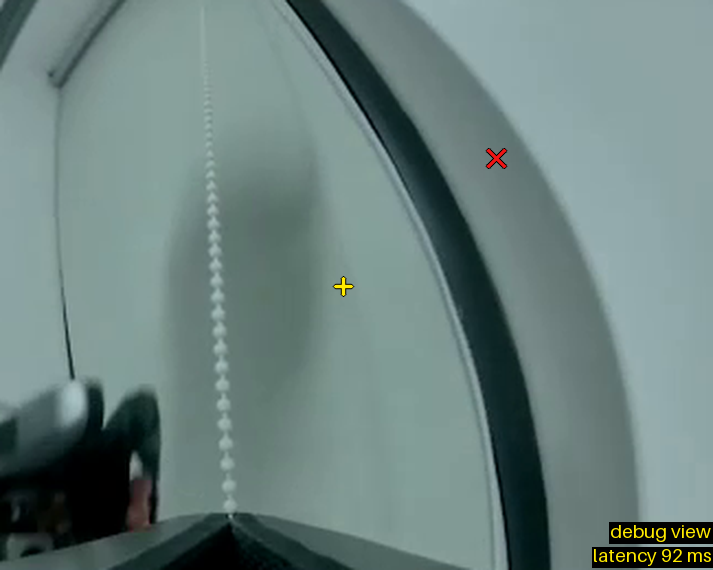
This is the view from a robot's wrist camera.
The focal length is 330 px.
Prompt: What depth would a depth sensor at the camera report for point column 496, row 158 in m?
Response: 0.306 meters

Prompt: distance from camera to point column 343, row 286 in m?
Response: 0.337 meters

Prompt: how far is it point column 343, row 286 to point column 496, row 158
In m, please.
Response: 0.182 meters

